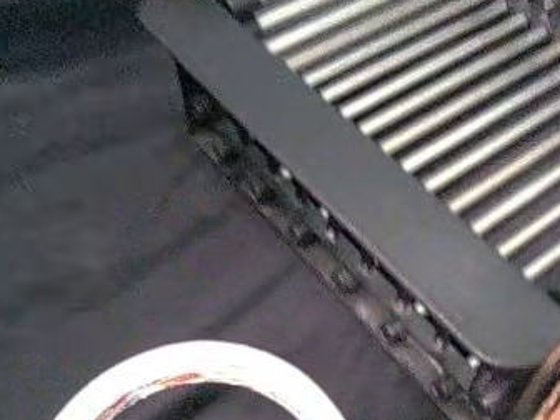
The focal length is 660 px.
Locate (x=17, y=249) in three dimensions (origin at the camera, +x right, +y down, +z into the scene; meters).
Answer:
(-0.124, 0.019, 0.321)

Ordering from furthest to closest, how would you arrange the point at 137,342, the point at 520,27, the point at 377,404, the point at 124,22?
the point at 124,22 → the point at 520,27 → the point at 137,342 → the point at 377,404

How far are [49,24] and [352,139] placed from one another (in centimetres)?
28.6

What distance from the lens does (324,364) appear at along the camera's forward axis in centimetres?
27.1

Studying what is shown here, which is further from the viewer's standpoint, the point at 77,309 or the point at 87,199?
the point at 87,199

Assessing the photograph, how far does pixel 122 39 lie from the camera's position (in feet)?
1.399

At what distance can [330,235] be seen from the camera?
28.9 cm

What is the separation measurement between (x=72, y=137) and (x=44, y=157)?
0.062 feet

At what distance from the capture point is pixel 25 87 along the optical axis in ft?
1.312

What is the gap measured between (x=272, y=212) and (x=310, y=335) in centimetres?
6.8

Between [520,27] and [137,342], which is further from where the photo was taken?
[520,27]

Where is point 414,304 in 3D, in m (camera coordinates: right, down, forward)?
(0.055, 0.038, 0.262)

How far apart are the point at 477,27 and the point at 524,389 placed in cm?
26.7

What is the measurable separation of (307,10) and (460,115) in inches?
3.84

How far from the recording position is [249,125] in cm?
24.0

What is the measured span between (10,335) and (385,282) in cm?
16.4

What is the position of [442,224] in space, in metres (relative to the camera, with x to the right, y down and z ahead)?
(0.050, 0.004, 0.201)

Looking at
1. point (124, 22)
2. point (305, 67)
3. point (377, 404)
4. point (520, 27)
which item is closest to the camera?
point (377, 404)

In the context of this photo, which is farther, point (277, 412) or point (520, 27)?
point (520, 27)

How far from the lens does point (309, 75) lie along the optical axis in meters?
0.369

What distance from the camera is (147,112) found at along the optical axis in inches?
14.98

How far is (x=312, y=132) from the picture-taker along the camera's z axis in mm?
233

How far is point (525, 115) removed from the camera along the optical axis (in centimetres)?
34.9
